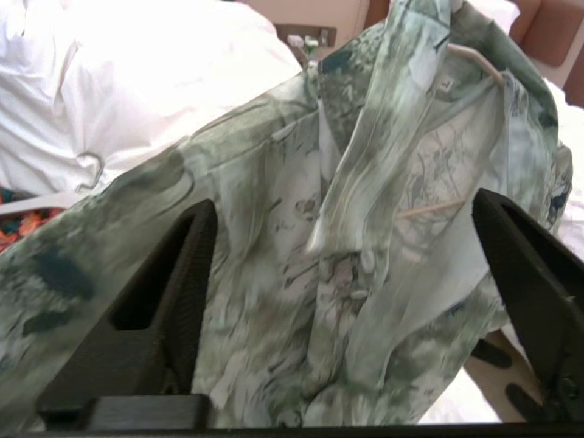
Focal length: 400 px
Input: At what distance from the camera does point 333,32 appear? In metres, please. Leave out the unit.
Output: 1.771
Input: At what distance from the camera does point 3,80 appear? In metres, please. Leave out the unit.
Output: 0.805
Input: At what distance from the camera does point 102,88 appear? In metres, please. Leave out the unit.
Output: 0.853
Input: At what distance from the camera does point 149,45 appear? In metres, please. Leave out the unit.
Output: 0.910
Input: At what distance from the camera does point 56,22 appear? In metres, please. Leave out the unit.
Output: 0.859
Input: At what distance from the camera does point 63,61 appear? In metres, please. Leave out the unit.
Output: 0.839
